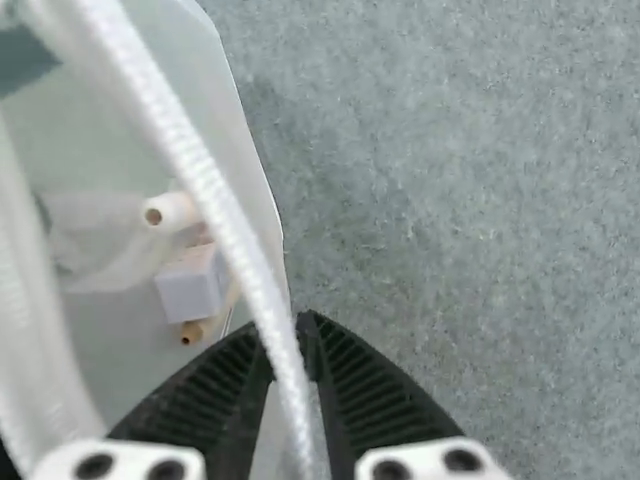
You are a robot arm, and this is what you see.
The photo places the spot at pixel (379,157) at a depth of 10.8 inches.
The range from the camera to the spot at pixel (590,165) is 11.5 inches.
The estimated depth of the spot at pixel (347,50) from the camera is 10.3 inches.
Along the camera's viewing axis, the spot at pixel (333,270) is 11.0 inches out.
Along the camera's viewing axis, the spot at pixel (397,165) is 10.9 inches out.
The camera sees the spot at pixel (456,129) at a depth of 10.9 inches.
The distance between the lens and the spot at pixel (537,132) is 11.2 inches.
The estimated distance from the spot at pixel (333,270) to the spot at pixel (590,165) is 7.0 inches.
